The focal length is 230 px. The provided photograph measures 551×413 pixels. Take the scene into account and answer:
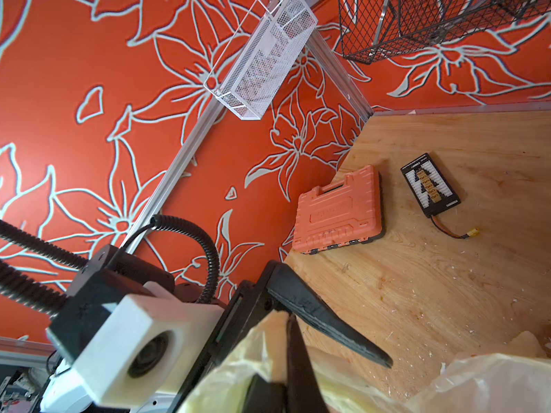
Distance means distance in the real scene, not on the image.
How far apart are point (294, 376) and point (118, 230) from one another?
0.67 metres

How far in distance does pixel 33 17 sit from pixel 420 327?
897 mm

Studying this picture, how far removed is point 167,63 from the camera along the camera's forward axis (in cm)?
55.3

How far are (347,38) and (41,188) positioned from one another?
80.0 centimetres

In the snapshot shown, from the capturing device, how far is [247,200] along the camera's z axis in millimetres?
731

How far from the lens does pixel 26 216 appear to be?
527 millimetres

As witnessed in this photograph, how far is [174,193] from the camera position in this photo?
0.64 m

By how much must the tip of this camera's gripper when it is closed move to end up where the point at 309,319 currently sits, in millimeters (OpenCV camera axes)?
(20, 26, 70)

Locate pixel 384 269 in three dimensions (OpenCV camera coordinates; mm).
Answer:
(245, 131, 509)

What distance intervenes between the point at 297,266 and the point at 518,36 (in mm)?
665

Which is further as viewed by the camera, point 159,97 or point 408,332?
point 159,97

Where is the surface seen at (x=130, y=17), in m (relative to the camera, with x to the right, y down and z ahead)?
(-0.312, -0.380, 0.503)

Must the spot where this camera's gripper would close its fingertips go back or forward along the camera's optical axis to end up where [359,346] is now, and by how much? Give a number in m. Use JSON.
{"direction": "forward", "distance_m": 0.051}

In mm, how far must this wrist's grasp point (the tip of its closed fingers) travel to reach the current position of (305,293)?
78

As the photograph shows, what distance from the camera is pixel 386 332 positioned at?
0.45m

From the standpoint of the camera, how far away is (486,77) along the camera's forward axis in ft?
1.52

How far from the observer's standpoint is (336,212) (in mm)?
619

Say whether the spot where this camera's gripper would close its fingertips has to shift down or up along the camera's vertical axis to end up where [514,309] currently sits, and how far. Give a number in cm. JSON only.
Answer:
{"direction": "down", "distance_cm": 9.5}

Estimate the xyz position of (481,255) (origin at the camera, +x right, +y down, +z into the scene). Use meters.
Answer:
(0.361, 0.080, 0.389)

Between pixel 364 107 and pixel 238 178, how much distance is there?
501 mm

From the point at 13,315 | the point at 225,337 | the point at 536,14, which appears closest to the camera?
the point at 225,337

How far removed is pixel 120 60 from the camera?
0.52 meters

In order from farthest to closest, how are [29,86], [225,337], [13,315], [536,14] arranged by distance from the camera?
[13,315] > [29,86] > [536,14] > [225,337]

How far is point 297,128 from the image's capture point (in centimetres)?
73.9

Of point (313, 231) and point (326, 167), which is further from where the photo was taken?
point (326, 167)

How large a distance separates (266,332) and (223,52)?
25.80 inches

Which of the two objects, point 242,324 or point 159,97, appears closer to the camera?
point 242,324
